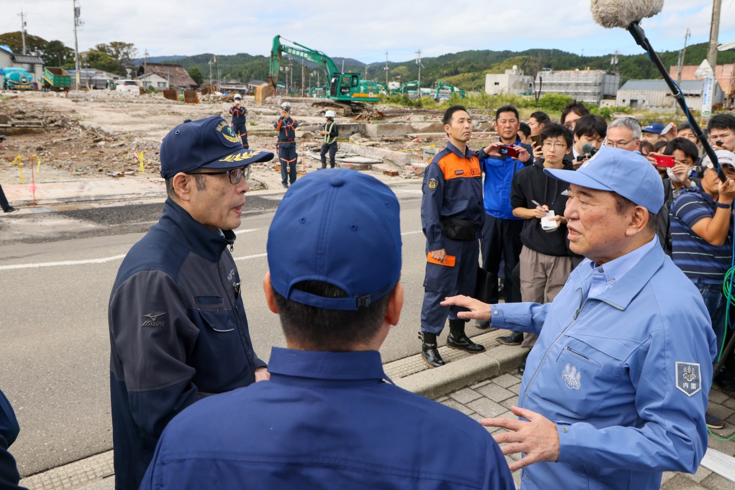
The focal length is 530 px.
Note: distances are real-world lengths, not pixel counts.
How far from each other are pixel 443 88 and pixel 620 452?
196 feet

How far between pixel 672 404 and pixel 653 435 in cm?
12

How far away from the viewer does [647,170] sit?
1995 millimetres

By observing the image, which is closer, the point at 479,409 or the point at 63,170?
the point at 479,409

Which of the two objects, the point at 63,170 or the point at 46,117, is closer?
the point at 63,170

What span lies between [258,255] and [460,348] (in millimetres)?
3993

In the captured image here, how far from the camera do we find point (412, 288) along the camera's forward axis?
6990mm

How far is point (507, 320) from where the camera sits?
2.32 meters

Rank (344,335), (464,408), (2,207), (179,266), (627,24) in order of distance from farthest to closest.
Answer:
(2,207), (464,408), (627,24), (179,266), (344,335)

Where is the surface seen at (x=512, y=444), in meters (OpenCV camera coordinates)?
(0.45, 0.61, 1.62)

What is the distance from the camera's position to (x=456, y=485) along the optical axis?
97 cm

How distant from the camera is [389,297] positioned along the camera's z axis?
3.83 feet

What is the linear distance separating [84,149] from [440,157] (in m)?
19.4

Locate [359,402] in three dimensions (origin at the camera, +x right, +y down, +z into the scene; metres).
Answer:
(-0.02, 0.30, 1.02)

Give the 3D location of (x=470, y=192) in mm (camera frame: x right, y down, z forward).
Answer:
(929, -478, 4749)

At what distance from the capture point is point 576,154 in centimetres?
566

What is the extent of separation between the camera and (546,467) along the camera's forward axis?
6.54 ft

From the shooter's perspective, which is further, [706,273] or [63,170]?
[63,170]

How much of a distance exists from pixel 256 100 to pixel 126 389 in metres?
40.5

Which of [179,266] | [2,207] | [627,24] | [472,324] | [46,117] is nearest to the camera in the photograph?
[179,266]

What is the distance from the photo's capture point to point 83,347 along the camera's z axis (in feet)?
16.9

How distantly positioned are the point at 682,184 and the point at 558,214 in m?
1.33

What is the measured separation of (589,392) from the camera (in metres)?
1.84
